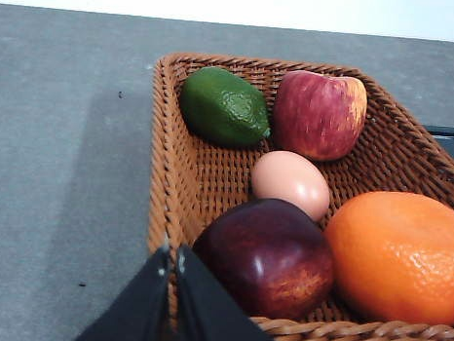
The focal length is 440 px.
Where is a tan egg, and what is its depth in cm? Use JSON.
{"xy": [290, 184], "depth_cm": 27.9}
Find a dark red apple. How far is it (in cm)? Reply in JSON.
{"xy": [267, 256], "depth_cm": 19.8}
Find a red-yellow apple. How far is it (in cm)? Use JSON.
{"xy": [320, 113], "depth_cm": 33.1}
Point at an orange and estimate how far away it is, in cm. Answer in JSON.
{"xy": [403, 256], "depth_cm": 20.7}
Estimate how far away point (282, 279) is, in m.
0.195
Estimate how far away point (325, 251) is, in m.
0.211
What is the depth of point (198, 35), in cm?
65.4
